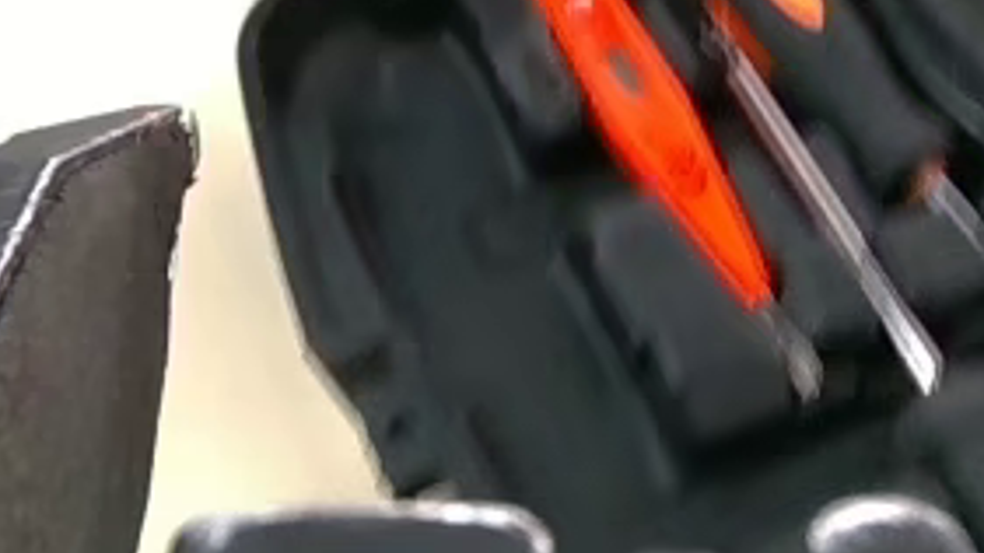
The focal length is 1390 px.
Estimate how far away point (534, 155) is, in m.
0.287
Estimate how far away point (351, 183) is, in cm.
28.4
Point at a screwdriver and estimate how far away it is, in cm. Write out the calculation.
Pixel: (635, 99)
Edge pixels: (640, 186), (712, 143)
Size in the image = √((712 − 640)² + (186 − 143)²) = 84 px
Physical size ≈ 1.7 cm
Distance from the camera = focal length × physical size / size in the image = 1390 × 1.7 / 84 = 28.1 cm
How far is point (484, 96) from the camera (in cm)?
30.2
